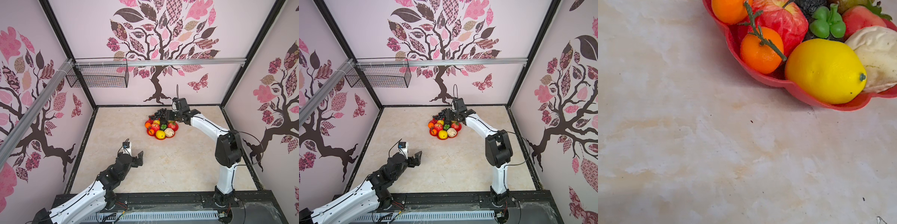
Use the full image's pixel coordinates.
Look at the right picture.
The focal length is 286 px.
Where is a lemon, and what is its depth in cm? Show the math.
Position in the image: (824, 71)
Edges: (797, 48), (860, 92)
Size in the image = sqrt((860 - 797)^2 + (92 - 48)^2) = 77 px
Actual size ≈ 7.1 cm
Depth = focal length * actual size / size in the image = 286 * 7.1 / 77 = 26.4 cm
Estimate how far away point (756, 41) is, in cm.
27.3
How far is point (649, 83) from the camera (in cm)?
29.3
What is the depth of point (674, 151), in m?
0.259
